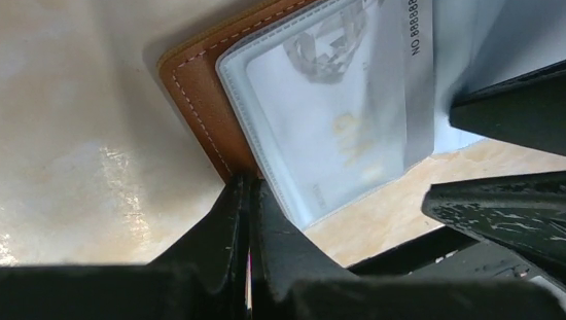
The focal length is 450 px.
**Question:** Find the distance between pixel (104, 187) and the camera. Give it in centimeters. A rough figure will do. Use a full sentence.
**Answer:** The camera depth at pixel (104, 187) is 13 cm.

**Question:** How far off is pixel (358, 113) from whoever took this picture? Give it in centimeters. A rough figure will do. Use a full sentence.
**Answer:** Measured from the camera, pixel (358, 113) is 14 cm away.

**Question:** how far away is pixel (33, 189) from the camera in this shot
Give it in centimeters. A rough figure will do. Use a full sentence.
**Answer:** Along the camera's viewing axis, pixel (33, 189) is 12 cm out.

**Question:** closest to cam between pixel (468, 48) and pixel (112, 290)? Use a full sentence.
**Answer:** Comparing pixel (468, 48) with pixel (112, 290), the nearer to the camera is pixel (112, 290).

**Question:** Distance between pixel (90, 213) and pixel (104, 187) please
Give it in centimeters. A rough figure will do. Use a full sentence.
**Answer:** The real-world distance between pixel (90, 213) and pixel (104, 187) is approximately 1 cm.

**Question:** Is pixel (434, 98) nearer the camera than pixel (90, 213), or is it the reverse? Use a full sentence.
**Answer:** Comparing pixel (434, 98) and pixel (90, 213), the smaller distance from the camera belongs to pixel (90, 213).

